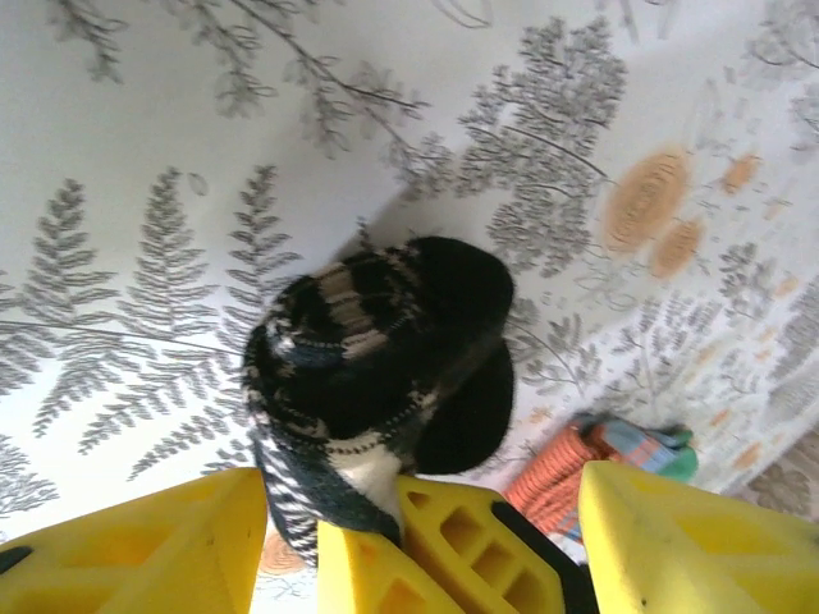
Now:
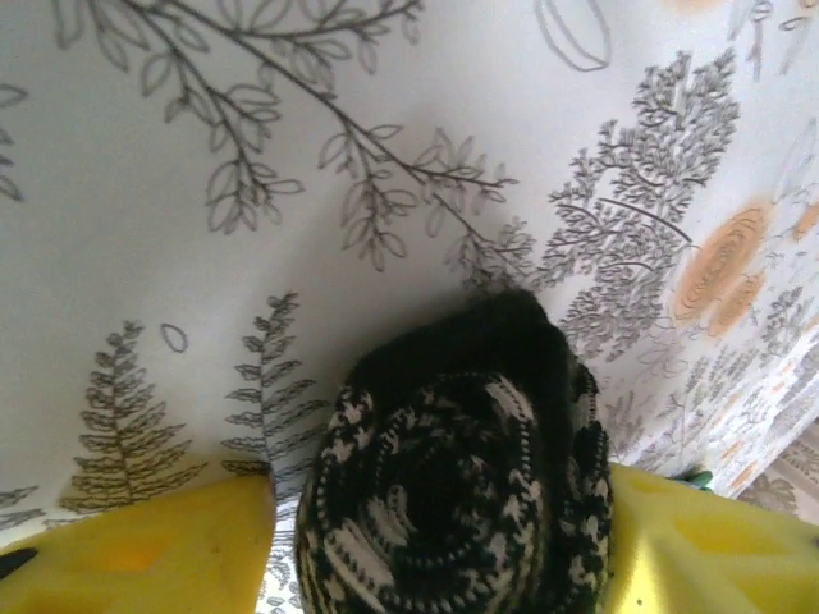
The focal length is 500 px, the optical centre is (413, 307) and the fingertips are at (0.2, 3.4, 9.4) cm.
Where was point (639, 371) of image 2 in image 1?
[580, 295]
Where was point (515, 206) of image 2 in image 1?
[431, 124]
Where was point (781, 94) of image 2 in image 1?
[666, 55]
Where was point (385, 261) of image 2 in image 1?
[335, 152]
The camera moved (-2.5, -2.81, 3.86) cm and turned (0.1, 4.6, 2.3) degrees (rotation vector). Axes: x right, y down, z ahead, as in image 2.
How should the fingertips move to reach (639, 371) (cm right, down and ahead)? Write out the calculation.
Match in image 1: (580, 295)
Lens distortion: small
Corrected for the turn = (580, 295) rotated by (-0.1, -4.6, -2.3) degrees = (536, 290)
Disparity in x = 536 − 639 = -103 px
Pixels from centre = 536 − 413 = 123 px
Depth = (focal length × move right − pixels from centre × move ahead) ÷ disparity = (500 × (-2.5) − 123 × 3.86) ÷ (-103) = (-1250 − 474.78) ÷ (-103) = -1724.78 ÷ (-103) = 16.7 cm
Right of the camera = (x − centre x) × depth ÷ focal length = (639 − 413) × 16.7 ÷ 500 = 7.5 cm
Down from the camera = (y − centre y) × depth ÷ focal length = (371 − 307) × 16.7 ÷ 500 = 2.1 cm
From the fingertips = (right, down, depth) − fingertips = (7.5, 2.1, 16.7) − (0.2, 3.4, 9.4) = (7.3, -1.3, 7.3) cm
Would the fingertips close on that exact spot? no
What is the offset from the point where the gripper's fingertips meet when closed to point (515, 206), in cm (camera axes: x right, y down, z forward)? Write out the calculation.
Match in image 1: (431, 124)
Lens distortion: small
Corrected for the turn = (431, 124) rotated by (-0.1, -4.6, -2.3) degrees = (383, 125)
Disparity in x = 383 − 515 = -132 px
Pixels from centre = 383 − 413 = -30 px
Depth = (focal length × move right − pixels from centre × move ahead) ÷ disparity = (500 × (-2.5) − (-30) × 3.86) ÷ (-132) = (-1250 − (-115.8)) ÷ (-132) = -1134.2 ÷ (-132) = 8.6 cm
Right of the camera = (x − centre x) × depth ÷ focal length = (515 − 413) × 8.6 ÷ 500 = 1.8 cm
Down from the camera = (y − centre y) × depth ÷ focal length = (206 − 307) × 8.6 ÷ 500 = -1.7 cm
From the fingertips = (right, down, depth) − fingertips = (1.8, -1.7, 8.6) − (0.2, 3.4, 9.4) = (1.6, -5.1, -0.8) cm
Would the fingertips close on that exact spot? no
